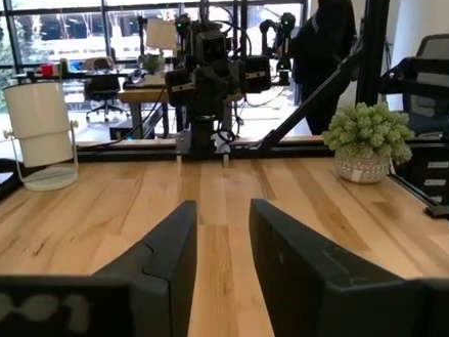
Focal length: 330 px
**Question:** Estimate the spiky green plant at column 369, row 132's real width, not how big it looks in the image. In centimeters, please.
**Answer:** Approximately 9.2 centimeters.

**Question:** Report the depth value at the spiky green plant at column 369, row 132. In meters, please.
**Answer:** Approximately 0.560 meters.

